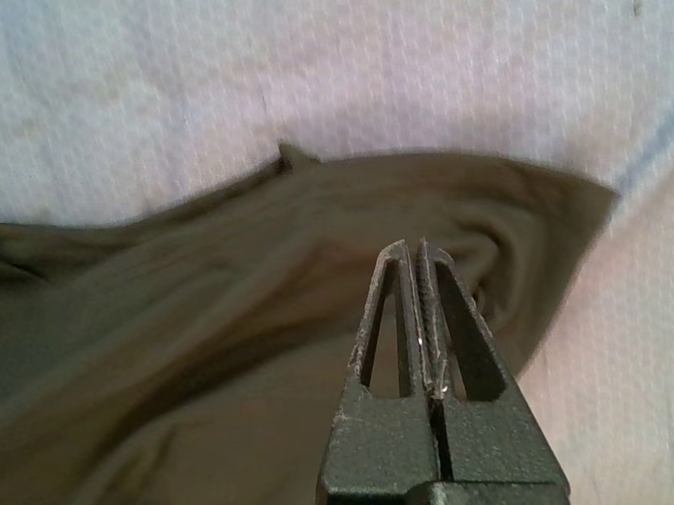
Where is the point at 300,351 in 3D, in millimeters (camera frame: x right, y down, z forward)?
(-19, 55, 252)

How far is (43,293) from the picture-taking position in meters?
0.269

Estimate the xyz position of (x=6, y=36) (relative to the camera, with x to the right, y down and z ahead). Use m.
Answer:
(-0.180, -0.118, 0.262)

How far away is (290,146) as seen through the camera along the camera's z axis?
0.253 metres

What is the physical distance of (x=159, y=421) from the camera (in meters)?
0.265

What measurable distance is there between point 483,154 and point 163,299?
0.186 meters

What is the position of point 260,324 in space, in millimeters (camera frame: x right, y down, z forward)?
(-41, 40, 252)

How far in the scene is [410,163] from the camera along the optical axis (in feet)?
0.745

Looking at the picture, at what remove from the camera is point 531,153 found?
233 mm

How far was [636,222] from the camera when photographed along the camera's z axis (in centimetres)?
23.3

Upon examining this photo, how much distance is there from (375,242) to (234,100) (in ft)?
0.364

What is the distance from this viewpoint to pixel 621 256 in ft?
0.787

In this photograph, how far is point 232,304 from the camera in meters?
0.243

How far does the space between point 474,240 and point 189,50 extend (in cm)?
18.3

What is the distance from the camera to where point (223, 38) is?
24.6 centimetres

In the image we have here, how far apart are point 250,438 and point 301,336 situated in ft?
0.220

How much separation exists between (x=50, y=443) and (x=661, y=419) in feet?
1.195

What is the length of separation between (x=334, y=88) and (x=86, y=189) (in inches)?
6.21
